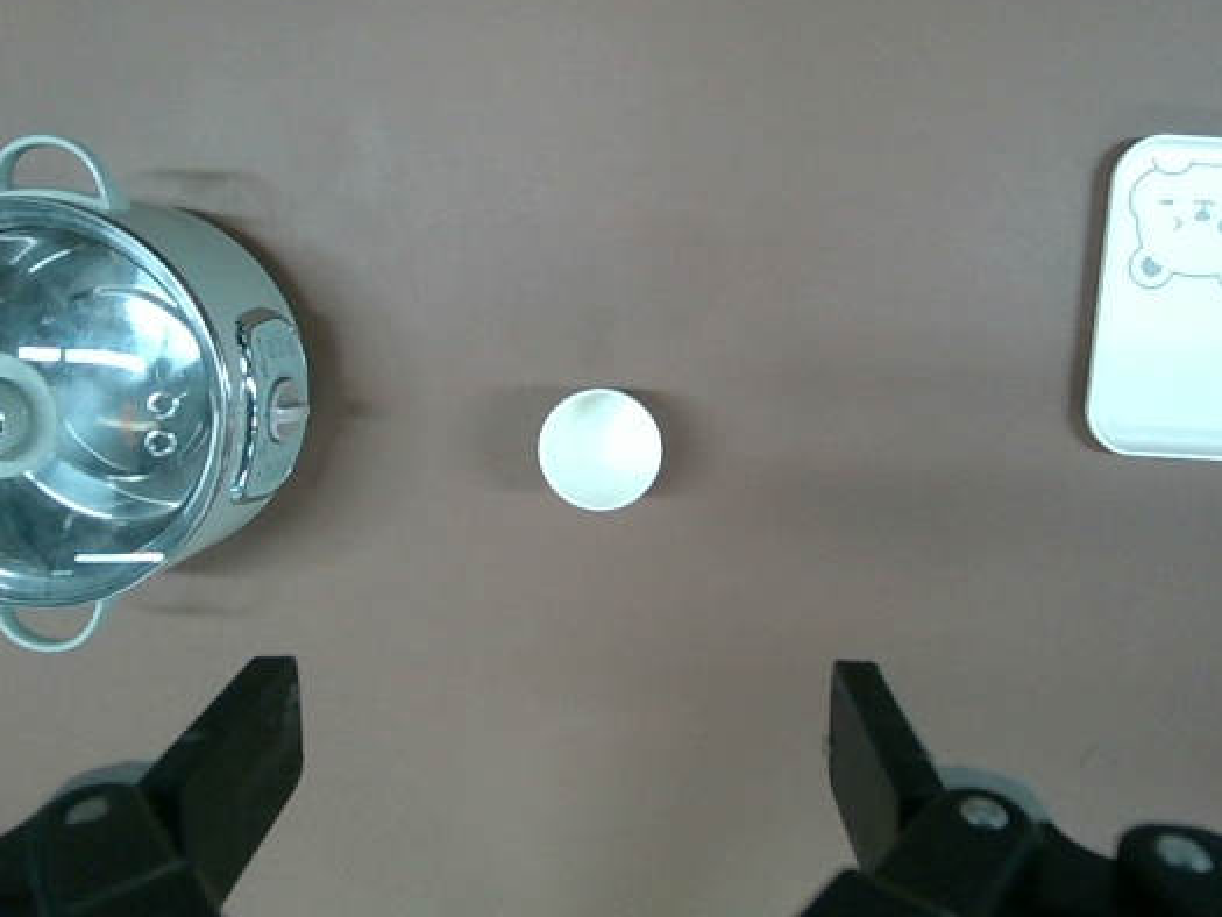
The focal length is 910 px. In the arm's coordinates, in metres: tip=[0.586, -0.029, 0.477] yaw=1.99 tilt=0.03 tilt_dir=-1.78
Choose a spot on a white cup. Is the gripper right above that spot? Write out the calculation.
White cup: at (601, 438)
Where the gripper would land: (623, 422)
Gap right in the image ≈ -0.013 m
Gap up in the image ≈ -0.010 m
Image right, in the arm's axes = (cos(yaw), sin(yaw)) = (cos(1.99), sin(1.99)) = (-0.407, 0.913)
Image up, in the arm's axes = (-sin(yaw), cos(yaw)) = (-0.913, -0.407)
Move = gap right * image right + gap up * image up = -0.013 * (-0.407, 0.913) + (-0.010) * (-0.913, -0.407) = (0.014, -0.008) m
Goal = tip + move = (0.586, -0.029) + (0.014, -0.008) = (0.600, -0.037) m
Length of the move = sqrt(0.014^2 + (-0.008)^2) = 0.016 m
Lined up (within 0.02 m)? 0.016 < 0.02, so yes
